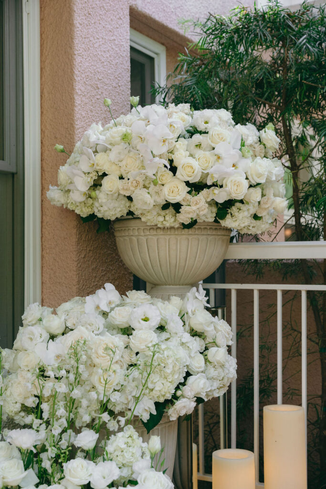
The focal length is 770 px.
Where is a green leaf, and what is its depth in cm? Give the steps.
Pixel: (156, 416)
Endpoints: (146, 430), (167, 399)
Size in pixels = √((167 - 146)² + (430 - 399)²) = 37 px
Actual size ≈ 9.4 cm
Depth = focal length · actual size / size in pixels = 770 · 9.4 / 37 = 195.6 cm
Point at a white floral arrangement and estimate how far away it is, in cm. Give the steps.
Pixel: (174, 171)
Endpoints: (60, 167), (283, 173)
Size in pixels = √((283 - 60)² + (173 - 167)²) = 223 px
Actual size ≈ 62.9 cm
Depth = focal length · actual size / size in pixels = 770 · 62.9 / 223 = 217.2 cm
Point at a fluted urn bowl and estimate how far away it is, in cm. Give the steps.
Pixel: (171, 250)
Endpoints: (118, 247), (224, 254)
Size in pixels = √((224 - 118)² + (254 - 247)²) = 106 px
Actual size ≈ 31.6 cm
Depth = focal length · actual size / size in pixels = 770 · 31.6 / 106 = 229.5 cm
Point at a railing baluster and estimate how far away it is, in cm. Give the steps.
Pixel: (257, 380)
Endpoints: (255, 289), (257, 481)
Size in pixels = √((257 - 255)² + (481 - 289)²) = 192 px
Actual size ≈ 63.4 cm
Depth = focal length · actual size / size in pixels = 770 · 63.4 / 192 = 254.3 cm
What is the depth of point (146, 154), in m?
2.075
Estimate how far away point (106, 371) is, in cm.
185.0
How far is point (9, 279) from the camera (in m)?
2.375
